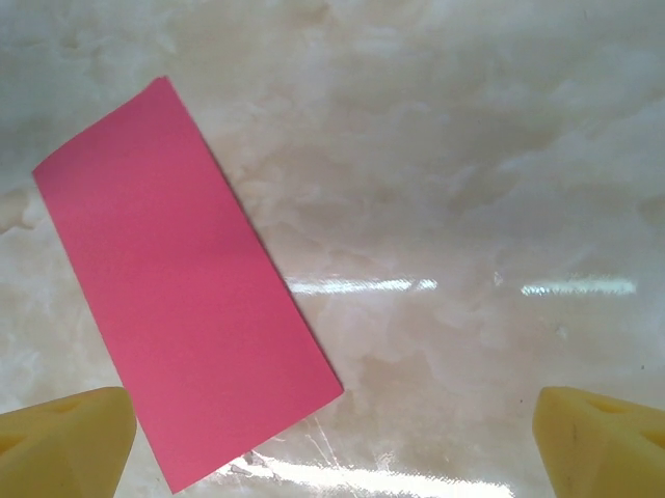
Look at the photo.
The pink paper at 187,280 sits 20.8 centimeters from the camera.
